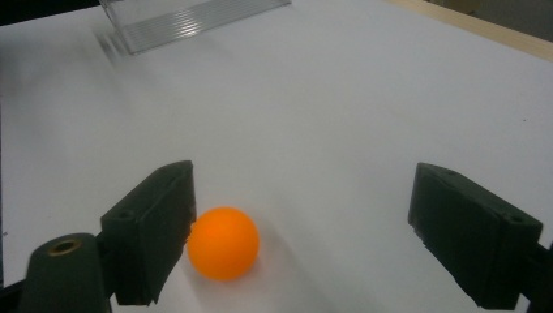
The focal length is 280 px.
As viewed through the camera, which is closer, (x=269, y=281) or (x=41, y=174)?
(x=269, y=281)

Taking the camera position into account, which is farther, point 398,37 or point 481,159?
point 398,37

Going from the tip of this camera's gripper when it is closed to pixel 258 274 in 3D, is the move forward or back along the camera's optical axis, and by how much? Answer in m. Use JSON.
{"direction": "forward", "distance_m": 0.061}

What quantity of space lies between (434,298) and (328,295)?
60 mm

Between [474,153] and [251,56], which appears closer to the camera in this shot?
[474,153]

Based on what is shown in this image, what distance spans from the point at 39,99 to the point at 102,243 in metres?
0.330

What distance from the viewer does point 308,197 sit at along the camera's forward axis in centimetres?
20.8

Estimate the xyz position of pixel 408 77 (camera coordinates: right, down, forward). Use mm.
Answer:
(141, -83, 299)

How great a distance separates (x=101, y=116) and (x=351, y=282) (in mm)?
270

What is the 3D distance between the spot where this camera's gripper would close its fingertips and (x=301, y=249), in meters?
0.088

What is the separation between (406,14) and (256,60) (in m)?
0.233

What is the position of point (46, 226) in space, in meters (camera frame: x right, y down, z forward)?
(-0.164, 0.050, 0.200)

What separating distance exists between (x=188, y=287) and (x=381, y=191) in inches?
5.75

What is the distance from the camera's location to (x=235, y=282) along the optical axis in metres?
0.171

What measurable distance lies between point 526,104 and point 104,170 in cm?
38.1

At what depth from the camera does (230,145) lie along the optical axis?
9.67 inches

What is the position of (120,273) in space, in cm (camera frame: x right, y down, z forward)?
(-3.6, 2.7, 6.5)

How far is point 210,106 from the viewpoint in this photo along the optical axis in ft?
0.927

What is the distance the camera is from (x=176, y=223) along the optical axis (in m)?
0.080

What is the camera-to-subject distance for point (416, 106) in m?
0.269

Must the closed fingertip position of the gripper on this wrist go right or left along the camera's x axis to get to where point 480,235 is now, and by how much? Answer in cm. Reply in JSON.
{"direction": "right", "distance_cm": 4.1}

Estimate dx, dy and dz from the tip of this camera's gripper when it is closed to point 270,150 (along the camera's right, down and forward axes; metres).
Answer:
(-0.013, -0.011, 0.127)

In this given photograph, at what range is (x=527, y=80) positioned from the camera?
28.7cm

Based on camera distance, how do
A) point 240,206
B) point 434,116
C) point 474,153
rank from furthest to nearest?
point 434,116 → point 474,153 → point 240,206

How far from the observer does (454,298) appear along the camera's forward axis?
16.0 centimetres

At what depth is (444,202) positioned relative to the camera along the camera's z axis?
80 millimetres

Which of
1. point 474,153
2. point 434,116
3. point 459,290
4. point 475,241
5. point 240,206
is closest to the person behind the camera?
point 475,241
